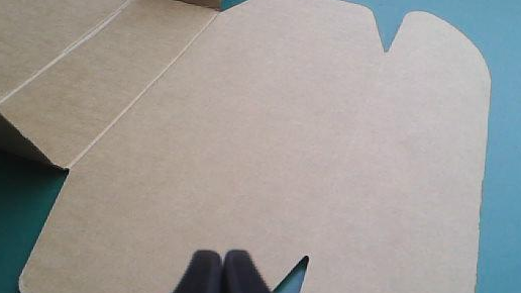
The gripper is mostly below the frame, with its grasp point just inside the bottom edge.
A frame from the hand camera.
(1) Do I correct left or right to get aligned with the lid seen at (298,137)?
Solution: Right
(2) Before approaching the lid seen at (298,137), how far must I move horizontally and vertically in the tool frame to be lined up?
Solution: 6.4 cm right and 5.6 cm down
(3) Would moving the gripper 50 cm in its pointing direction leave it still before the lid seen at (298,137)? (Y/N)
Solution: N
